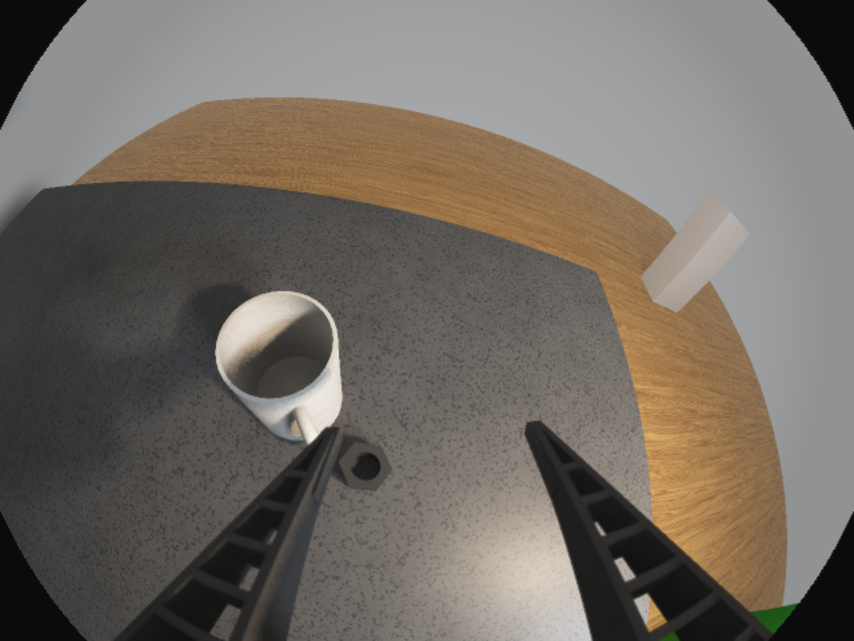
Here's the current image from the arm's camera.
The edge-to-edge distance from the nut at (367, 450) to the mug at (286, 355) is 11 millimeters.
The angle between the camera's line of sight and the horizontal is 51°.
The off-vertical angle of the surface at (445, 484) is 90°.
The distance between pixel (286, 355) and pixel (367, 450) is 124 millimeters.
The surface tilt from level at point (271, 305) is 90°.
